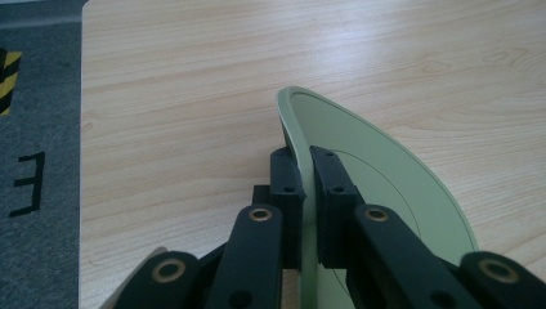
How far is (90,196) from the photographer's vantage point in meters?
0.17

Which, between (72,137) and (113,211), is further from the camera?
(72,137)

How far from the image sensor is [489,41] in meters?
0.29

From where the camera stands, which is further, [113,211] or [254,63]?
[254,63]

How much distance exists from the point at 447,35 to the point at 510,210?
19.4cm

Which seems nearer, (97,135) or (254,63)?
(97,135)

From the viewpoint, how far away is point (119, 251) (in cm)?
15.4

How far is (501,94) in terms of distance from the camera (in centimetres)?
24.6

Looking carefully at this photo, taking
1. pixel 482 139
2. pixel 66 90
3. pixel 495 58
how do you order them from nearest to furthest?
pixel 482 139 → pixel 495 58 → pixel 66 90

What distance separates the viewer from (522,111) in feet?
0.78

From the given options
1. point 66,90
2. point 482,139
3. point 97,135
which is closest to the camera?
point 97,135

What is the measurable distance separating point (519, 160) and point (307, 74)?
176 mm

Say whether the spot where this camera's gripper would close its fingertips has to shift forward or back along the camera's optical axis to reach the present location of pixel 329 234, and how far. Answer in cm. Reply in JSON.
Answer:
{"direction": "back", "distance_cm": 3.3}

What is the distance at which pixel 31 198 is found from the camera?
2.681 feet

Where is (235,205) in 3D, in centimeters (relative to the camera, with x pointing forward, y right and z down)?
(17.3, -2.4, 3.1)

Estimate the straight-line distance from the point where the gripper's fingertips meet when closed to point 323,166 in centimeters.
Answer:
2.1

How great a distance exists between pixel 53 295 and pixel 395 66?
0.92 metres

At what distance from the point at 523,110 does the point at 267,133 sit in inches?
8.76

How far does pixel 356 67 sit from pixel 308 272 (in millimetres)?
213

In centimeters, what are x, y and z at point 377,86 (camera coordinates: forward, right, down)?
(24.0, 9.0, -5.8)

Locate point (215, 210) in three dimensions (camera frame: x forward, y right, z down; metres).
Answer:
(0.171, -0.035, 0.034)

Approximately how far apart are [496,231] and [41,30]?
165.7 cm

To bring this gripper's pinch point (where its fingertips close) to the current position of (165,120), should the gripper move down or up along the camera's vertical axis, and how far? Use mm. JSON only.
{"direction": "up", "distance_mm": 33}

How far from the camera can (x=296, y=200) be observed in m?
0.08

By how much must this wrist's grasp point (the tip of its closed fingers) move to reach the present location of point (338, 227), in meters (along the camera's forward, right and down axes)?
(-0.034, 0.009, 0.013)

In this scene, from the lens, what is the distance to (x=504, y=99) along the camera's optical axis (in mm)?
243

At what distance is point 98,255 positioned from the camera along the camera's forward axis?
15.2 centimetres
